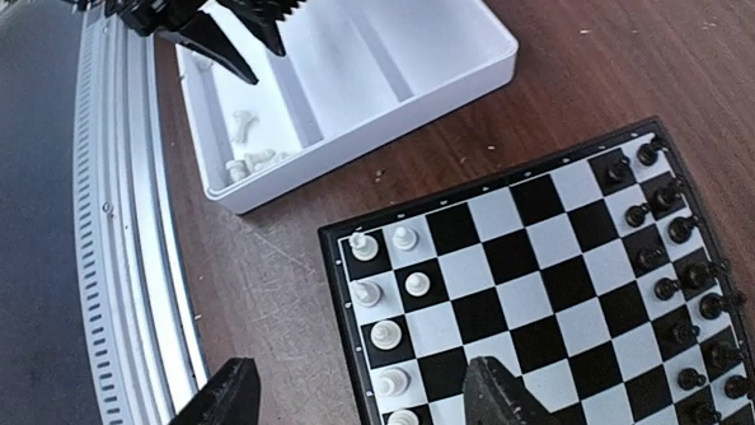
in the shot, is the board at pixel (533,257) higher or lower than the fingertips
In the shot, the board at pixel (533,257) appears higher than the fingertips.
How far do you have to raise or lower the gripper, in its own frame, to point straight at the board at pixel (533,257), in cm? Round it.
The TCP, moving up or down in the end effector's frame to center on the board at pixel (533,257), needs to go 9 centimetres down.
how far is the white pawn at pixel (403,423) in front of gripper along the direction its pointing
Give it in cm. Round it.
8 centimetres from the fingertips.
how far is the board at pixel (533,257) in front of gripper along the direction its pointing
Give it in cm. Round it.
15 centimetres from the fingertips.
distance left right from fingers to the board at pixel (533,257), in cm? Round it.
Best guess: 12 centimetres to the right.
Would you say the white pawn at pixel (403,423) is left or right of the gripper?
Right, that's it.
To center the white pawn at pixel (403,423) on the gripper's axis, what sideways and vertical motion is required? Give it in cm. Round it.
Move the gripper 3 centimetres to the right and 16 centimetres down.
